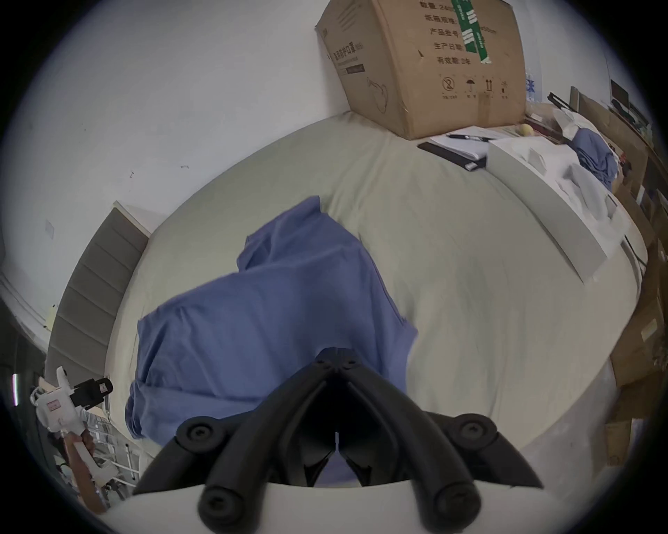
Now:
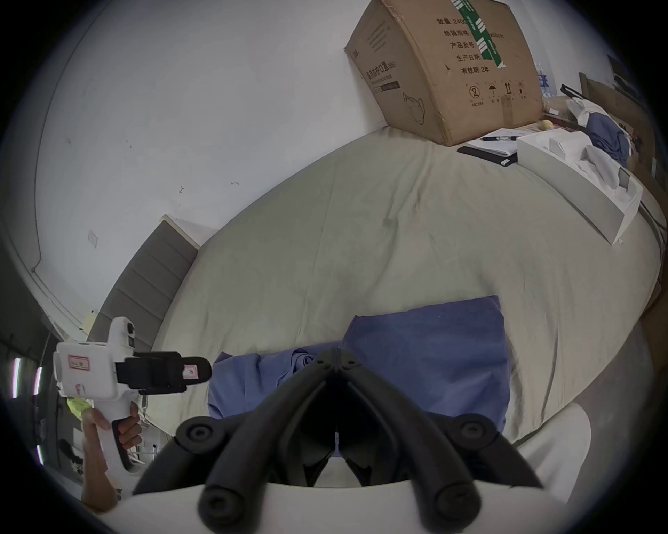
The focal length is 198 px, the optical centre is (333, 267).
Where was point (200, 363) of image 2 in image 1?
moved
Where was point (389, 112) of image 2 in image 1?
[353, 97]
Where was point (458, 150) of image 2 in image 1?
[419, 146]
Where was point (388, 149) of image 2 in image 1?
[343, 137]
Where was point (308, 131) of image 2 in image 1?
[264, 112]
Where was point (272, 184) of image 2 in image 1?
[223, 167]
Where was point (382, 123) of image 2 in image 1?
[345, 108]
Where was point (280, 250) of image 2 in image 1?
[216, 249]
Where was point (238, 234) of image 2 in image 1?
[184, 224]
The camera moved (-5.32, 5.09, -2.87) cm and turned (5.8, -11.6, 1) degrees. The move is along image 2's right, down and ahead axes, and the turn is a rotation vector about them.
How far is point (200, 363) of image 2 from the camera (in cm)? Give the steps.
In image 1: it moved, so can't triangulate
Depth ≈ 19.5 cm
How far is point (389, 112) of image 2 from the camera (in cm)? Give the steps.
In image 1: (353, 97)
Lens distortion: too large to triangulate
Depth ≈ 72.8 cm
